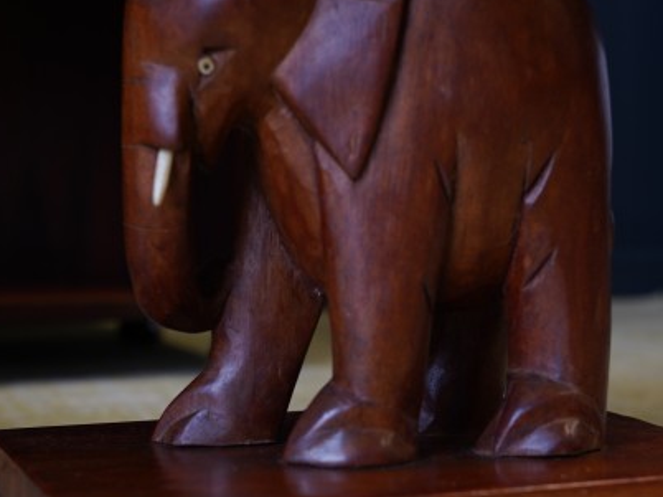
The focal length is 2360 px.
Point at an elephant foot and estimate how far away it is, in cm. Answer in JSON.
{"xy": [350, 433], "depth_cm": 111.3}
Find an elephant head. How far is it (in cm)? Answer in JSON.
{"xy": [233, 78], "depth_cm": 110.1}
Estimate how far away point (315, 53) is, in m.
1.106
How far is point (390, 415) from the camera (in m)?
1.124
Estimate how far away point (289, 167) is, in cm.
112.1
